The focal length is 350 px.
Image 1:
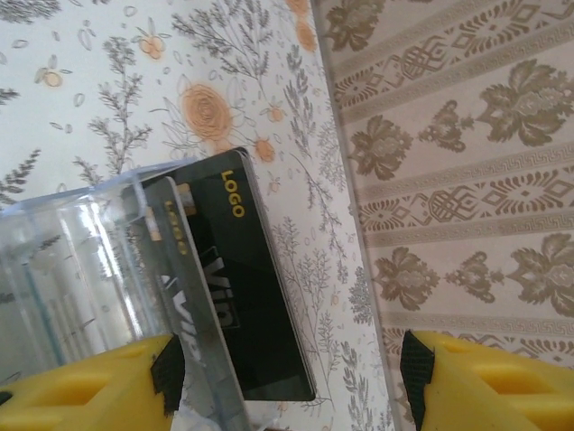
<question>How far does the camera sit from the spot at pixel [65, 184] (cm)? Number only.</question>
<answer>17.9</answer>
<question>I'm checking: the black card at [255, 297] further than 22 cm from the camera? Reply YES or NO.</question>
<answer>NO</answer>
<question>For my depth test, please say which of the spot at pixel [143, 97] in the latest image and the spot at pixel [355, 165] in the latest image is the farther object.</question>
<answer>spot at pixel [355, 165] in the latest image</answer>
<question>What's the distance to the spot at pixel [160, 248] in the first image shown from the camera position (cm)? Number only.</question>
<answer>11.8</answer>
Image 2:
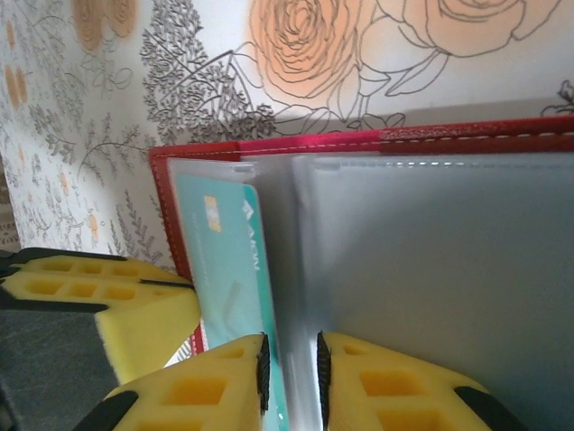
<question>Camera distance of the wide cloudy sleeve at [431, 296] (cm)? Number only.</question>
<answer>7.1</answer>
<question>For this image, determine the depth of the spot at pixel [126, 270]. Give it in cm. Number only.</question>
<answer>14.6</answer>
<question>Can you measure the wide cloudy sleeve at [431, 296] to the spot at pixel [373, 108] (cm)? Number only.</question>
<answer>4.2</answer>
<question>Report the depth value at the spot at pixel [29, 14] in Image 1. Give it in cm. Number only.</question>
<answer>17.8</answer>
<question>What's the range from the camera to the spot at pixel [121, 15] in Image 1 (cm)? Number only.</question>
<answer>21.2</answer>
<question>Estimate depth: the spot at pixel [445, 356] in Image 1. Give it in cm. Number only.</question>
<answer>7.4</answer>
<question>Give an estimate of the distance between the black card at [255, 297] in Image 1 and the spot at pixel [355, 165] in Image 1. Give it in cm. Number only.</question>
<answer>29.9</answer>
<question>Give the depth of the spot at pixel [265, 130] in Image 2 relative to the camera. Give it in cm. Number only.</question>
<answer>10.4</answer>
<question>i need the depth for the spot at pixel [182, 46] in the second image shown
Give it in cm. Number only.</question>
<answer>12.5</answer>
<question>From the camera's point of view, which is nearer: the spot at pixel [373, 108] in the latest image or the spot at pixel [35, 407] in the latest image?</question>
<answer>spot at pixel [373, 108] in the latest image</answer>
